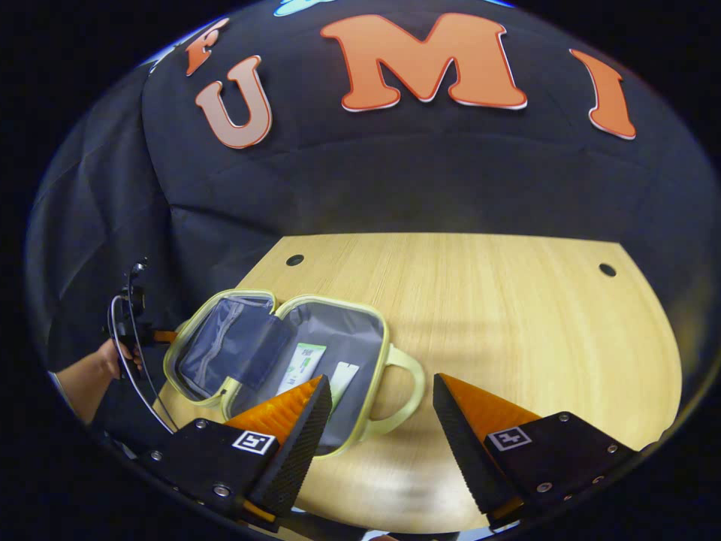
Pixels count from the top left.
Q: Depth ordering question: the table at pixel <509, 315> in front of point <402, 287> relative to the camera?
A: Yes.
Q: Depth ordering question: point <285, 328> in front of point <407, 197> relative to the camera?
A: Yes.
Q: Depth ordering question: point <417, 228> in front of point <386, 378> relative to the camera?
A: No.
Q: Work out how far point <179, 352> is from the camera's viewpoint.
A: Approximately 16.1 inches.
Q: What is the depth value of point <362, 338>?
A: Approximately 16.5 inches.
Q: Say how far the table at pixel <509, 315> is from point <407, 197>.
A: Approximately 15.8 inches.
